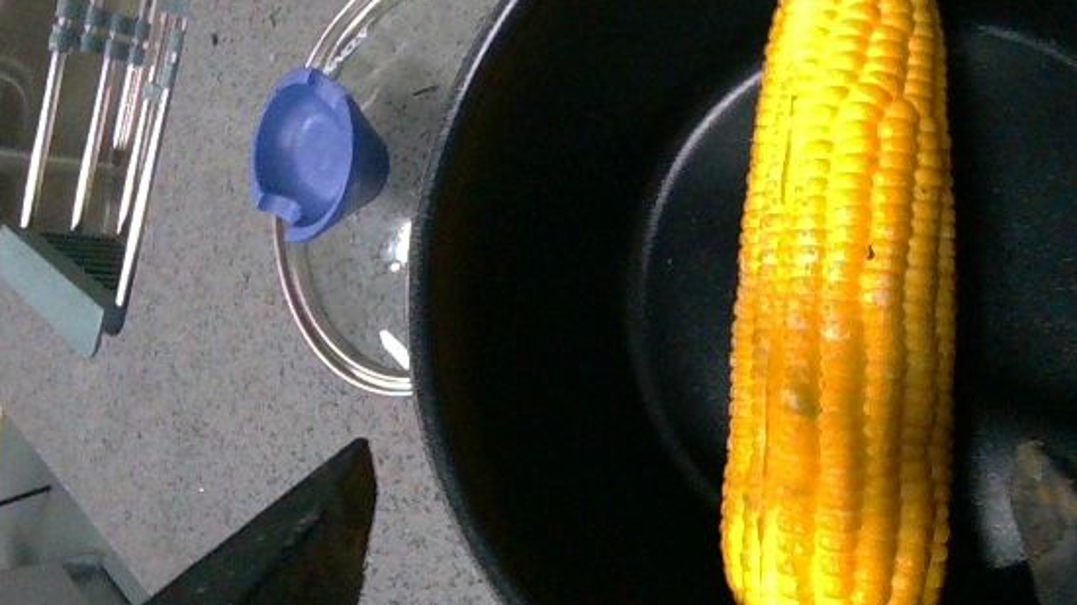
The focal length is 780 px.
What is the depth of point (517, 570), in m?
0.17
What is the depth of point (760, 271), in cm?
17.7
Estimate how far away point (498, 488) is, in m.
0.19
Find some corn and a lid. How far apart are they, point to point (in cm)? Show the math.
Corn: pixel (835, 527), depth ≈ 16.2 cm
Lid: pixel (378, 77), depth ≈ 32.5 cm
Offset across the image ≈ 19.9 cm
Depth offset = 32.5 − 16.2 = 16.3 cm
Distance = √(offset across the image² + depth offset²) = √(19.9² + 16.3²) = 25.7 cm
